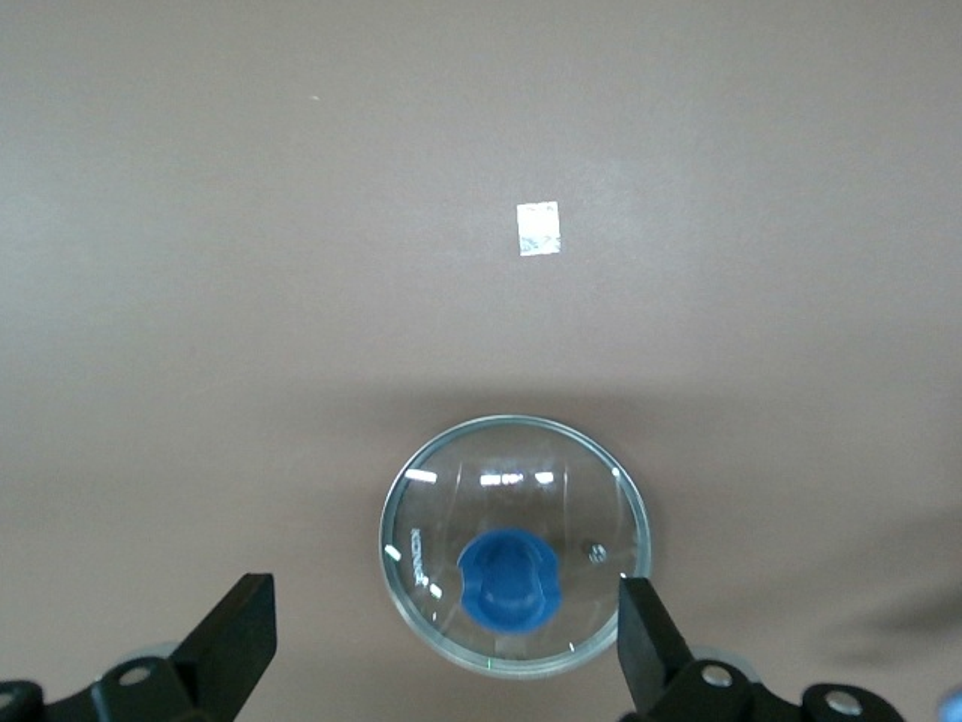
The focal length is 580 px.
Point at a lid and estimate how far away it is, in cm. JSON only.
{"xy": [478, 575], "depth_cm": 32.5}
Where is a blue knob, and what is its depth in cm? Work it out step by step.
Pixel: (508, 567)
Endpoints: (506, 530), (514, 634)
Size in the image = sqrt((514 - 506)^2 + (634 - 530)^2) = 104 px
Real size: about 5.6 cm
Distance = focal length * real size / size in the image = 580 * 5.6 / 104 = 31.2 cm
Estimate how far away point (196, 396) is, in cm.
38.4
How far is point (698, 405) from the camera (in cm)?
35.3
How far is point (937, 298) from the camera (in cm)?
33.2
